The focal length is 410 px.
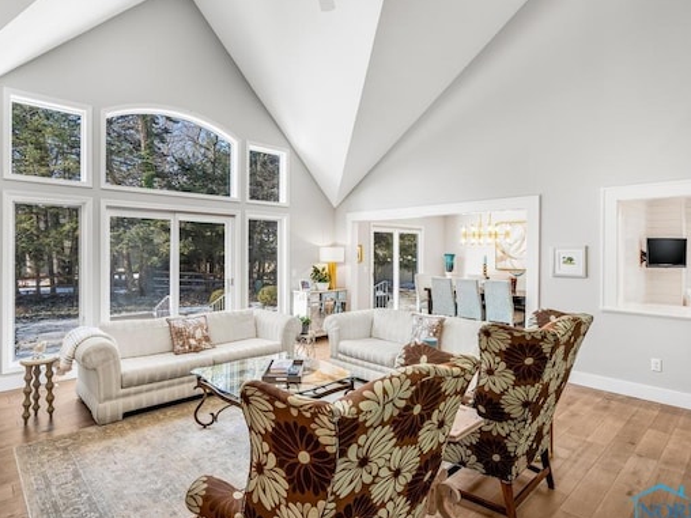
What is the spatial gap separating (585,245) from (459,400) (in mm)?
4003

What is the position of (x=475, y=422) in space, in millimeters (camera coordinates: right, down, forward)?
(666, 837, 2132)

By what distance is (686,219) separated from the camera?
6104mm

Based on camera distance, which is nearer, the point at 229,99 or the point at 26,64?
the point at 26,64

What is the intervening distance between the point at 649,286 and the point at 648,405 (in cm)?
208

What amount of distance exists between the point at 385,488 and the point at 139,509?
185 centimetres

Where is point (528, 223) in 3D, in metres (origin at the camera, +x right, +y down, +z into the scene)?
(2.24, -0.43, 5.09)

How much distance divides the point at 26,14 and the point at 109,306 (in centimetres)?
319

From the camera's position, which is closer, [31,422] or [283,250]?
[31,422]

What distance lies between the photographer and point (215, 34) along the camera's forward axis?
5932mm

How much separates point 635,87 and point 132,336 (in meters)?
5.70

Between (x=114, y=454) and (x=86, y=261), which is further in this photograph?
(x=86, y=261)

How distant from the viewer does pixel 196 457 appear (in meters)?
2.97

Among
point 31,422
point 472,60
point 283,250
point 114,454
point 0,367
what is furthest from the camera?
point 283,250

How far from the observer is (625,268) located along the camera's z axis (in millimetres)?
4721

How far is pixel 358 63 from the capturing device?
4801mm

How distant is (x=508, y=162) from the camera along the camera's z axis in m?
5.24

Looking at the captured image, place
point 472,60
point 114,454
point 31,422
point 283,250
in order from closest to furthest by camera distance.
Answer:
point 114,454 < point 31,422 < point 472,60 < point 283,250

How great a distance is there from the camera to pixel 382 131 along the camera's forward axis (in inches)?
238

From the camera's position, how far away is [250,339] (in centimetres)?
495

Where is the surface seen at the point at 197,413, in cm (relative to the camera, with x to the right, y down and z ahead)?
(-133, 140, 373)

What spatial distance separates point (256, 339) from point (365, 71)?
3.40 meters

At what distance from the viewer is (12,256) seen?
14.5 feet
